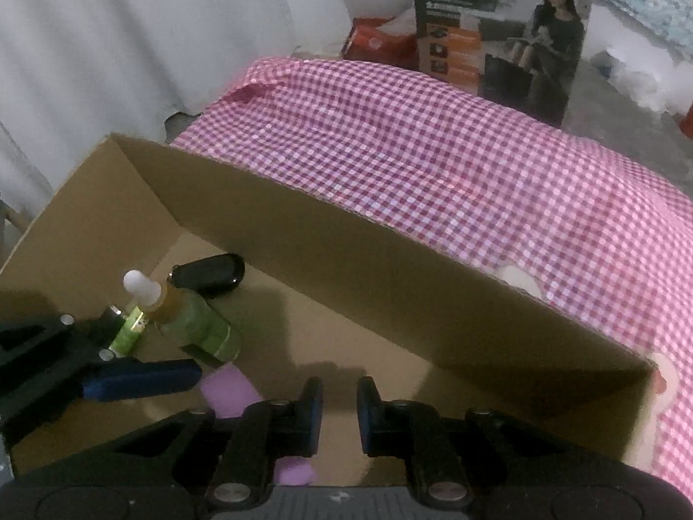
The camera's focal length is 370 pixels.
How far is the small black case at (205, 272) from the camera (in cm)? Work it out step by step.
Actual span ≈ 2.8 cm
Edges: (202, 258), (213, 298)
Span in pixels = sqrt((213 - 202)^2 + (298 - 258)^2) = 41 px
Distance = focal length * actual span / span in pixels = 370 * 2.8 / 41 = 25.3 cm
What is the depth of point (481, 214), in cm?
23.8
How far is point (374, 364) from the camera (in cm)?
20.8
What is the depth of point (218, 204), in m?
0.185
